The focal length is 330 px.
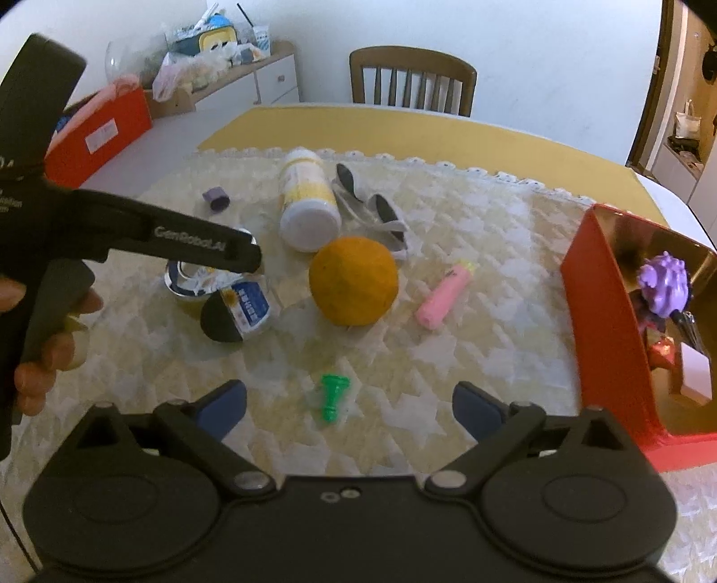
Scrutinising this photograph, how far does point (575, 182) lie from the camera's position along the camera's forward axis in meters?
0.322

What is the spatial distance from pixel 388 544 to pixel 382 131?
44.5 cm

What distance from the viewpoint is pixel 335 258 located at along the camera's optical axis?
181mm

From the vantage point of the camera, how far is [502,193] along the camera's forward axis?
30.1 cm

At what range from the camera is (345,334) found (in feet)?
0.683

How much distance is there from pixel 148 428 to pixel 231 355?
133mm

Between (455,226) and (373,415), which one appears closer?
(373,415)

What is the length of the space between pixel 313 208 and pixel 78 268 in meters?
0.153

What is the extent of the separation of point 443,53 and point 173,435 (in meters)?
1.180

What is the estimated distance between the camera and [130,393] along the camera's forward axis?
0.184 metres

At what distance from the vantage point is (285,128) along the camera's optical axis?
1.384 ft

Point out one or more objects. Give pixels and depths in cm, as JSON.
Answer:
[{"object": "green peg", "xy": [333, 397], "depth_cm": 17.3}]

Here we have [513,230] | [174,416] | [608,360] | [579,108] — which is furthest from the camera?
[579,108]

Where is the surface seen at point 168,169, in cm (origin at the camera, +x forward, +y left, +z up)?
(38.5, 25.3, 18.9)

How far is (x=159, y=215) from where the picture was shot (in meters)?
0.109

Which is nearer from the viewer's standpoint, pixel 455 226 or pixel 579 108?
pixel 455 226

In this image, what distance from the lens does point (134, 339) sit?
0.691ft

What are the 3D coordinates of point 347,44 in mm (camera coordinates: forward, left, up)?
(869, 13, 878)
